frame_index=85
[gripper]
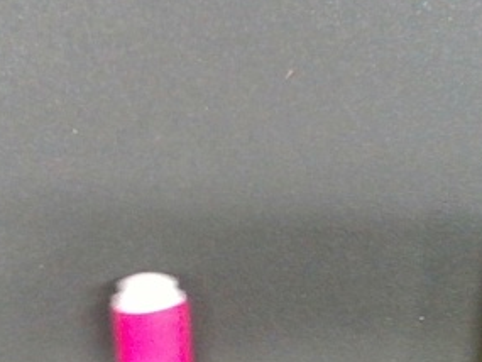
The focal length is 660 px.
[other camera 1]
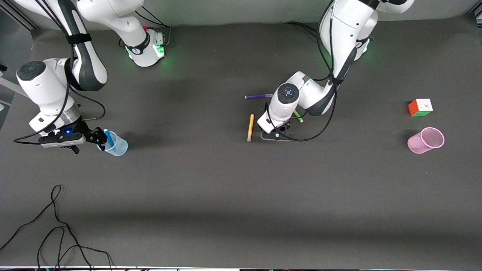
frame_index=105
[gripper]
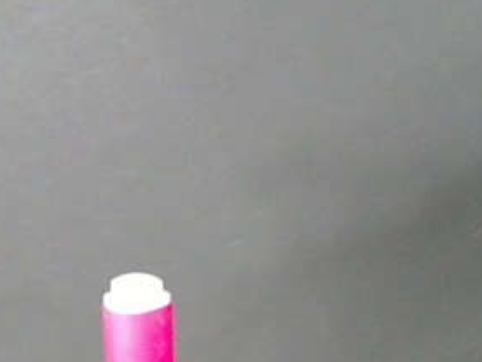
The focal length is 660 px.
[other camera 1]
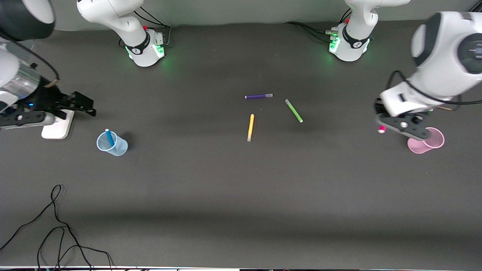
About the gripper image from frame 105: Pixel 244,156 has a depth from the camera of 18.4 inches.
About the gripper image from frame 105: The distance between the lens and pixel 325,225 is 18.9 inches.
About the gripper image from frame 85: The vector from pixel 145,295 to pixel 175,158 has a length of 1.2 inches.
